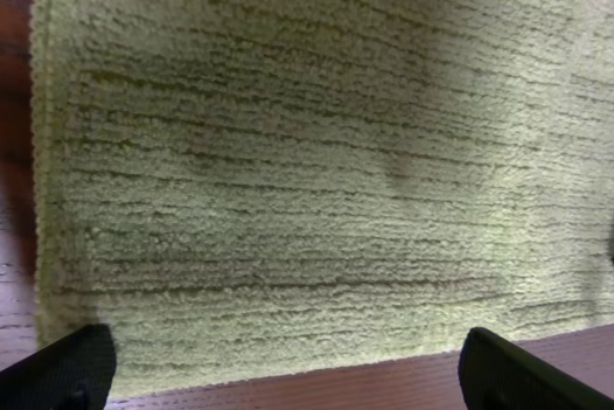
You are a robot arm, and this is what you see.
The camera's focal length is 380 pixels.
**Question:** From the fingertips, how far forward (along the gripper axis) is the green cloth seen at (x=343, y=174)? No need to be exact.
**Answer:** Around 5 centimetres

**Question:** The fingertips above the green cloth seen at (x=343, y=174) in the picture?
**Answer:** No

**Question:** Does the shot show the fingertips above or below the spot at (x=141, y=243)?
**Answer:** Below

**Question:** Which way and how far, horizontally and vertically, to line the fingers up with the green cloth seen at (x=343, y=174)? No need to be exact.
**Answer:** 2 centimetres right, 3 centimetres up

